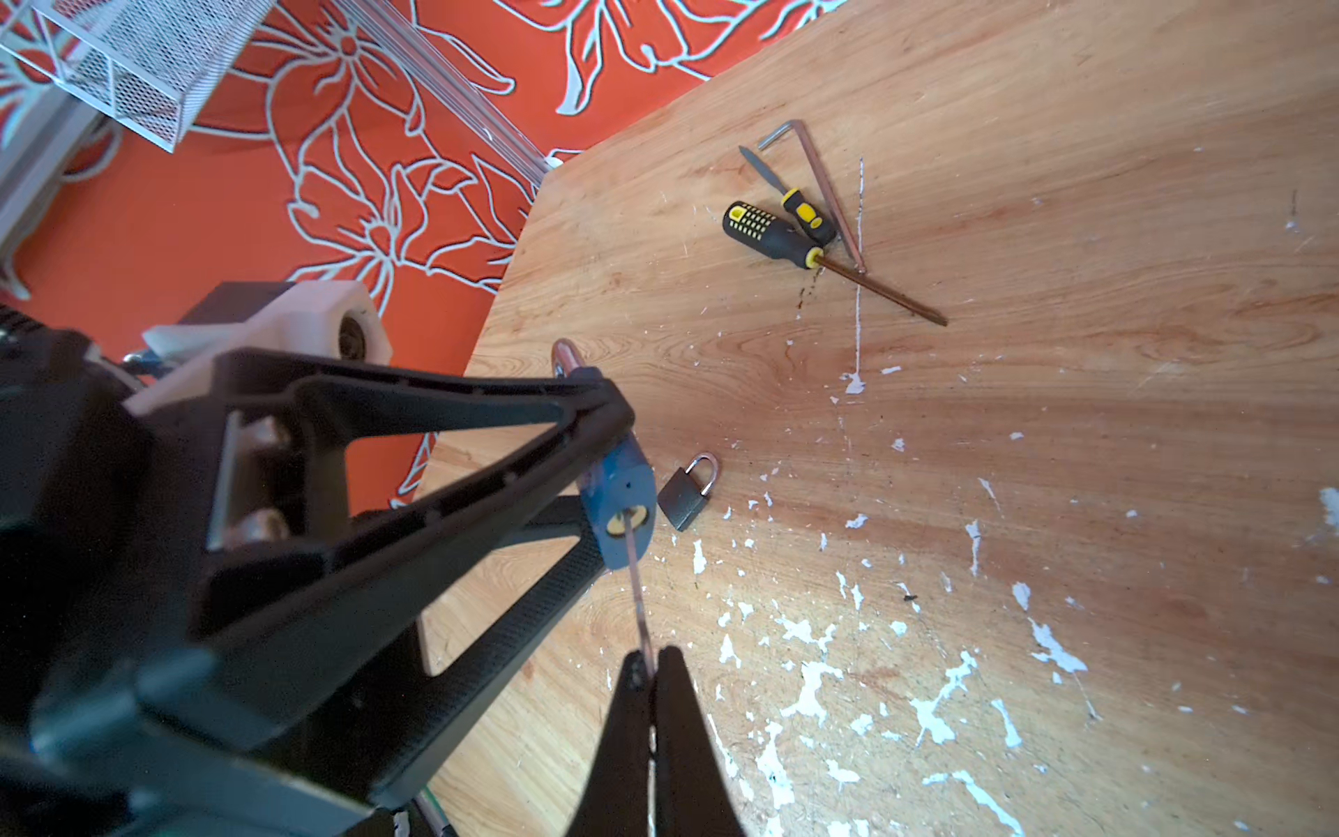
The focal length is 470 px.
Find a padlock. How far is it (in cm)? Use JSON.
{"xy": [681, 498], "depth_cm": 31.9}
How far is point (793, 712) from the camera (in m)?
0.236
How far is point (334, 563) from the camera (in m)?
0.068
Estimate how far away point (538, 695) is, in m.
0.350
